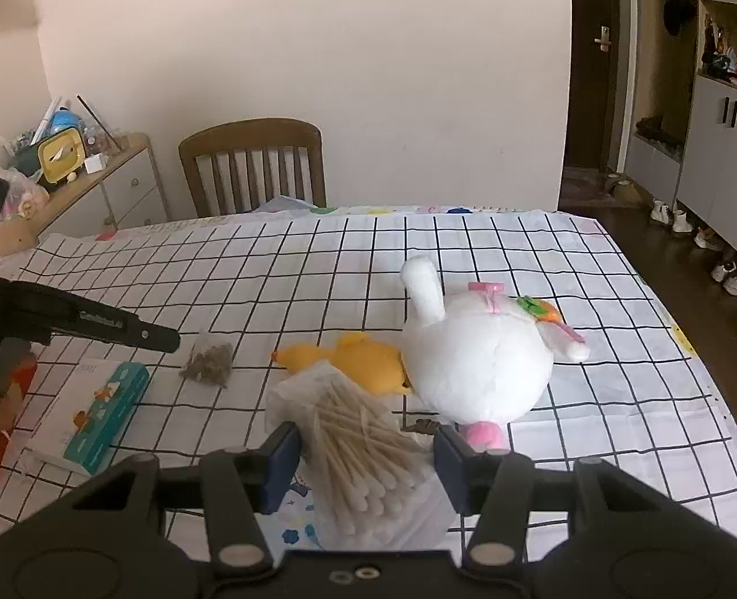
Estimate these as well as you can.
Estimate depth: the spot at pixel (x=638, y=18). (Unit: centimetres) ~190.1 cm.
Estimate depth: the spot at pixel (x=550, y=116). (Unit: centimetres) ~111.9 cm.
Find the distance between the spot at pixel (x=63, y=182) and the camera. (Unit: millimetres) ~928 mm.
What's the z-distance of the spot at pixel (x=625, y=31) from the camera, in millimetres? ~2002 mm.
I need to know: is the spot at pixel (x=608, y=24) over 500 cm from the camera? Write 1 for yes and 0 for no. 0
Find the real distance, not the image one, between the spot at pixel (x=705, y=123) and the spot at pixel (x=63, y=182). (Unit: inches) ~109.2 in.
